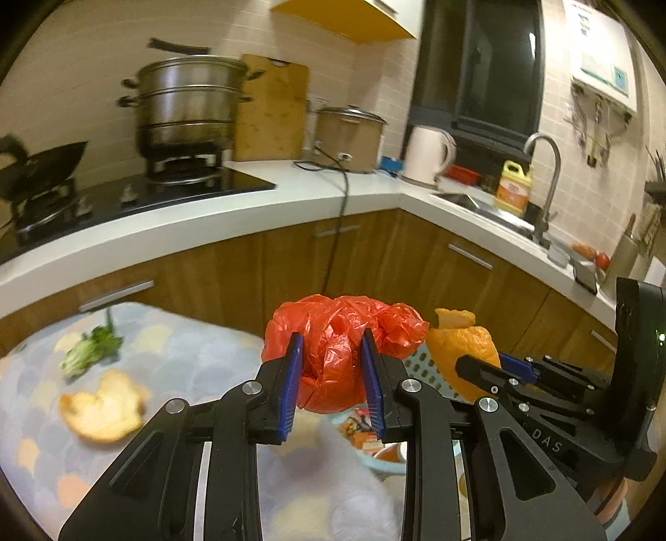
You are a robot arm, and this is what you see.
Of the spot at pixel (281, 343) and the spot at pixel (422, 64), the one with the larger depth is the spot at pixel (422, 64).
Along the camera's viewing axis, the spot at pixel (234, 71) is 42.0 centimetres out.
Of the spot at pixel (360, 423) and the spot at pixel (402, 139), the one sitting further away is the spot at pixel (402, 139).
Along the camera's viewing axis, the spot at pixel (491, 253) is 57.7 centimetres out.
Between the spot at pixel (234, 71) and the spot at pixel (402, 139), the distance is 105.1 centimetres.
A string stretched from the spot at pixel (491, 253) to the spot at pixel (281, 343) would measure 63.7 centimetres.
